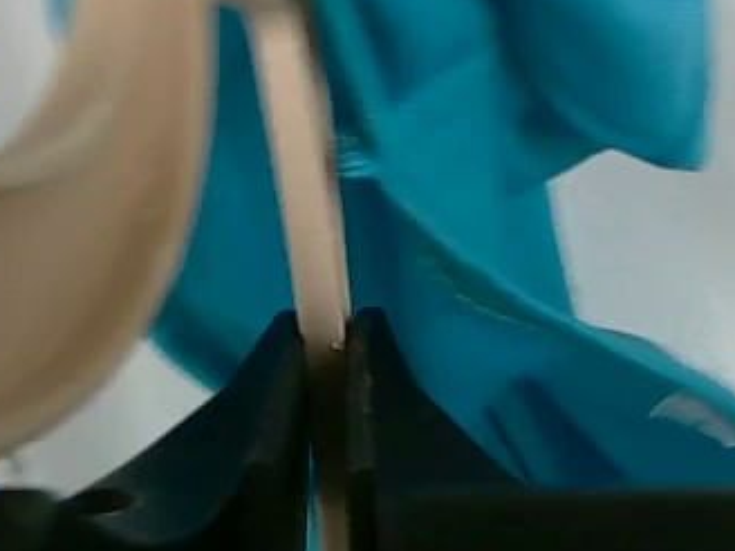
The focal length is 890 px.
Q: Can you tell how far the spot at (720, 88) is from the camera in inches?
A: approx. 13.6 inches
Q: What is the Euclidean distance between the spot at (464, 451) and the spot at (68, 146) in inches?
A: approx. 1.8 inches
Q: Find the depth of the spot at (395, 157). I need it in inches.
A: approx. 5.1 inches
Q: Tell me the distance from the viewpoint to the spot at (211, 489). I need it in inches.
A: approx. 3.1 inches
